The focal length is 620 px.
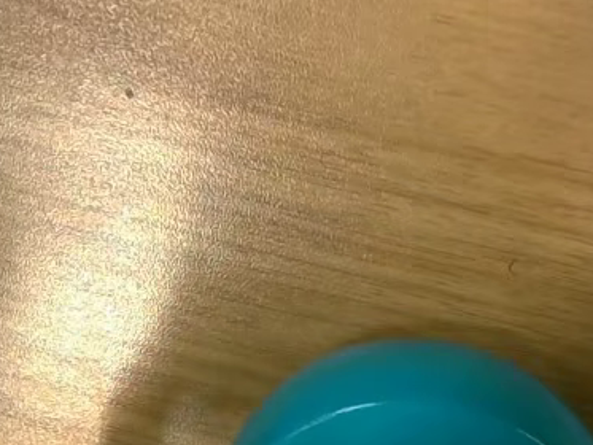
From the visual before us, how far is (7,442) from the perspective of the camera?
0.355ft

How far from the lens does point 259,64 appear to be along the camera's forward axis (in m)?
0.093

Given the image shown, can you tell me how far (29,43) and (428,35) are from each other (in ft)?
0.193

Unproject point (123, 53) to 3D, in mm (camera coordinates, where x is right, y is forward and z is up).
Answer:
(-25, 96, 25)

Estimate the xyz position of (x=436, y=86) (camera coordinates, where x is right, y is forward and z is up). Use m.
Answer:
(0.020, 0.090, 0.020)

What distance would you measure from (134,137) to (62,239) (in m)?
0.020

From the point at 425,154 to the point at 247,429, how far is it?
0.159ft

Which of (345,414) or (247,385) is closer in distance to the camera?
(345,414)

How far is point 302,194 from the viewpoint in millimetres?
95

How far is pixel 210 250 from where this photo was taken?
9.8 centimetres

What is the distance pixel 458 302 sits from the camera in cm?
9.4

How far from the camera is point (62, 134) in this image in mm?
99

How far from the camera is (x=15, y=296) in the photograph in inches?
4.09

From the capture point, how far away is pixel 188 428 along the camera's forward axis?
10.3 cm

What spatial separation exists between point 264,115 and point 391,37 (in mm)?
22

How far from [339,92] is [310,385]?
0.140ft

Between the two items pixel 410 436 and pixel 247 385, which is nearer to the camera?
pixel 410 436

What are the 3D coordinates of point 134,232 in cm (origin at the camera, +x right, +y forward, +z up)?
(-2.5, 9.9, -0.2)

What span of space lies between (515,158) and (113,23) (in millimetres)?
62

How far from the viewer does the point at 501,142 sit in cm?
9.0
